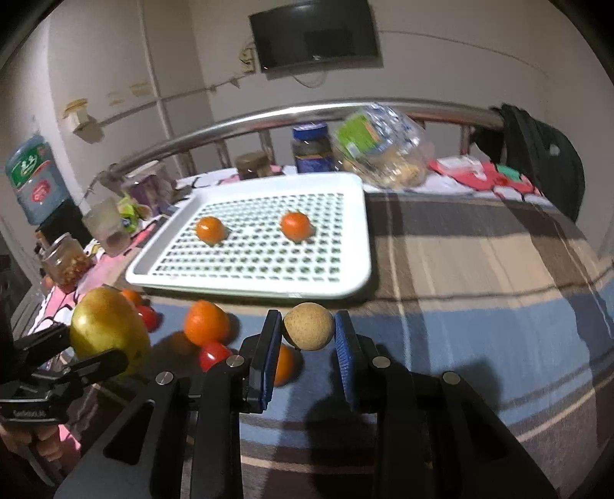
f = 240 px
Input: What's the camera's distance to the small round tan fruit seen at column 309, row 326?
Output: About 11.1 centimetres
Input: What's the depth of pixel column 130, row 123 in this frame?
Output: About 82.7 centimetres
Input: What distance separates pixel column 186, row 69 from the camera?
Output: About 109.6 centimetres
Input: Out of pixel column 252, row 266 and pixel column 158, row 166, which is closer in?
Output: Pixel column 252, row 266
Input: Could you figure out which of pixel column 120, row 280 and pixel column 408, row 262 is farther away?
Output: Pixel column 120, row 280
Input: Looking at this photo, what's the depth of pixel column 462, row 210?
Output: About 31.1 centimetres
